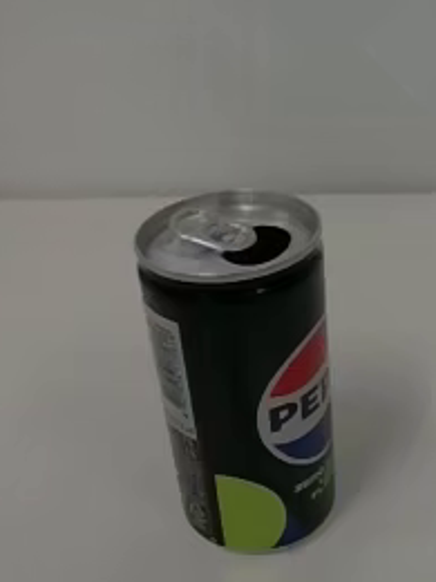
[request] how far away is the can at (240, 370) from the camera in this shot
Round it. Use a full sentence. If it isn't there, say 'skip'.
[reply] In camera coordinates, the can at (240, 370) has a depth of 24cm.
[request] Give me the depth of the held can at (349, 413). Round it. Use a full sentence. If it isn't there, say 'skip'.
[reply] skip
